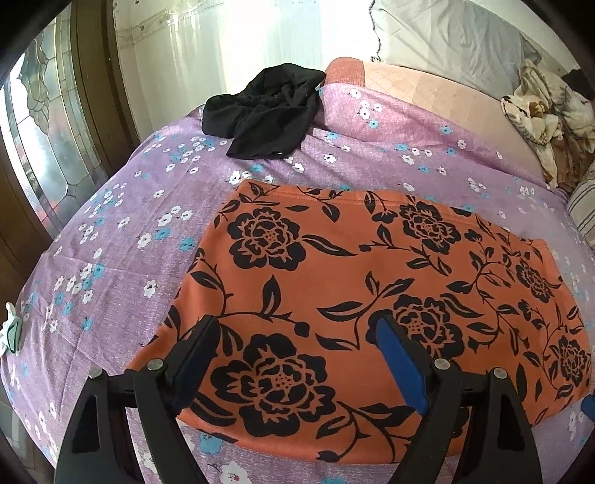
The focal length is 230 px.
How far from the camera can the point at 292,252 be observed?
195 mm

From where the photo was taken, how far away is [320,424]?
101 millimetres

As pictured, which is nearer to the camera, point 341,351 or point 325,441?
point 325,441

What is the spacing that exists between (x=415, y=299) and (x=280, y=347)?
4.29 inches

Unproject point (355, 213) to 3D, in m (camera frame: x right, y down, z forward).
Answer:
(0.063, -0.045, 0.234)

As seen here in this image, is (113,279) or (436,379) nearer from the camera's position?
(436,379)

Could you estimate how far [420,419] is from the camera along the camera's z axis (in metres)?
0.095

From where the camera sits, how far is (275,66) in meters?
0.462

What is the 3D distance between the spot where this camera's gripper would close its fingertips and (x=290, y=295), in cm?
3.8

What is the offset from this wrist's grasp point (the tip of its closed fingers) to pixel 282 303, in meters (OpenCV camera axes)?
(-0.010, 0.000, 0.034)

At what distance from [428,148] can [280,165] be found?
323mm

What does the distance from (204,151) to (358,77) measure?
0.392 meters

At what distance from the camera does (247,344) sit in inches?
5.58

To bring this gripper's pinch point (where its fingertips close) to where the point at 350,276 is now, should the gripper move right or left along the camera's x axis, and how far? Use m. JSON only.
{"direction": "right", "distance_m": 0.043}

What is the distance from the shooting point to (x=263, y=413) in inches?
4.15

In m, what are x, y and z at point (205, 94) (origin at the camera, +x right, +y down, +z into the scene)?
(-0.362, -0.639, 0.684)

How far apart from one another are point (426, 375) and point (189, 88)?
3.453 feet

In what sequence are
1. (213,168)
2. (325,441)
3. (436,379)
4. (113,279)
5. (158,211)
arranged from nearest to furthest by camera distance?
1. (436,379)
2. (325,441)
3. (113,279)
4. (158,211)
5. (213,168)

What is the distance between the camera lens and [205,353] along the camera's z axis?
91 millimetres

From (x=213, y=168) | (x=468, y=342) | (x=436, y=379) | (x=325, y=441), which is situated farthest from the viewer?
(x=213, y=168)

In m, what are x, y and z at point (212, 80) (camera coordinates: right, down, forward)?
(-0.320, -0.669, 0.637)

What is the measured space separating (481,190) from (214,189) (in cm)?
48.5

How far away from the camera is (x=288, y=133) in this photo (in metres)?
0.397

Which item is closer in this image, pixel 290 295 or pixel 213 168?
pixel 290 295

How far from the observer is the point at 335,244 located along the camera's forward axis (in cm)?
20.0

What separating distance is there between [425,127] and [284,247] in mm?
450

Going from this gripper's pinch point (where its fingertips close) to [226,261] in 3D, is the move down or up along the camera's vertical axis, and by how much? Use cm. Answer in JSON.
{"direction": "up", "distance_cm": 3.0}
